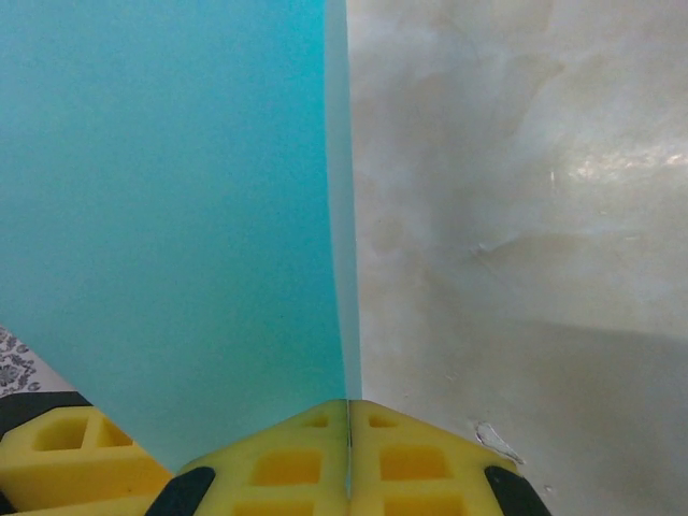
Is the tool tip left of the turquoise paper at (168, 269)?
no
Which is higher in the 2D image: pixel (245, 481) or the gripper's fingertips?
the gripper's fingertips
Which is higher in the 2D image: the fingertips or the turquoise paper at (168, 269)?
the turquoise paper at (168, 269)
